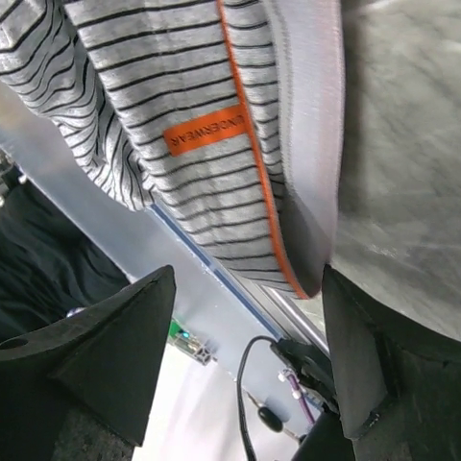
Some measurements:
Report the distance the striped cloth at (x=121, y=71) lies ahead of the fingertips along the gripper's heading. (Unit: metres)
Answer: 0.027 m
Should the hand be moved left or right to match up with the striped cloth?
Answer: Left
